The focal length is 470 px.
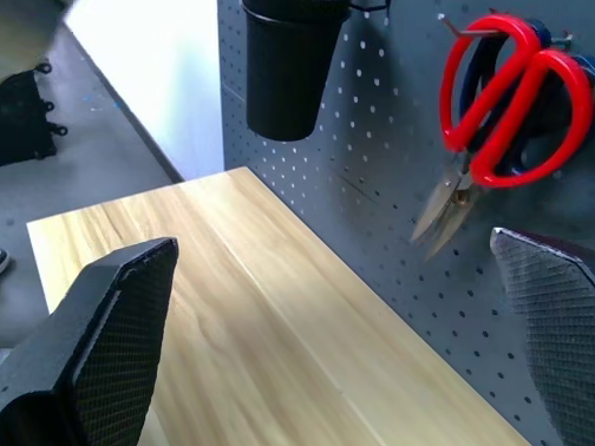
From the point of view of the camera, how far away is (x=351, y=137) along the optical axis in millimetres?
463

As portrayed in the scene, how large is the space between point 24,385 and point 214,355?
0.37m

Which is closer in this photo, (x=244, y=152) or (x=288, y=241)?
(x=288, y=241)

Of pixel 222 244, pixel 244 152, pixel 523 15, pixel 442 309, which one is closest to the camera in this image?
pixel 523 15

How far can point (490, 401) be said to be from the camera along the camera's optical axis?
414 mm

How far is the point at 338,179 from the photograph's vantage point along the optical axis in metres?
0.51

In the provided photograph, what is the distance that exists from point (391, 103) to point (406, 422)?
0.26m

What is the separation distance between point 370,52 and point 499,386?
0.31 m

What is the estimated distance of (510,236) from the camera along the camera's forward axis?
98 millimetres

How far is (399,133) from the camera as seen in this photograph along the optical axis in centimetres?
39.8

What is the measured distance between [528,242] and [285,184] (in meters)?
0.55

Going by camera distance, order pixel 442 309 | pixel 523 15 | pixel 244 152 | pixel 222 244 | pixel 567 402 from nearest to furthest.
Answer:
pixel 567 402 < pixel 523 15 < pixel 442 309 < pixel 222 244 < pixel 244 152

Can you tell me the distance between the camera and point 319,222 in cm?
58.2

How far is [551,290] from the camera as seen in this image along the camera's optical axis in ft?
0.27

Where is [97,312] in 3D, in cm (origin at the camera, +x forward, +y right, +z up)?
(6.8, -2.9, -1.3)

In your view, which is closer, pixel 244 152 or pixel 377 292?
pixel 377 292

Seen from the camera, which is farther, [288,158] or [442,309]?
[288,158]

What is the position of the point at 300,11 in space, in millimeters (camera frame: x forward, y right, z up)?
(322, 2, 148)

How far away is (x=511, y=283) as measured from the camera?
0.10 metres

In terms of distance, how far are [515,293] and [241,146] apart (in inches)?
25.53

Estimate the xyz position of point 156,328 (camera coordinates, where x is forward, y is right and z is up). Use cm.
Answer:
(8.8, -2.7, -2.0)

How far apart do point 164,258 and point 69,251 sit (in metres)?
0.50

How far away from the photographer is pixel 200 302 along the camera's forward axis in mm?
469
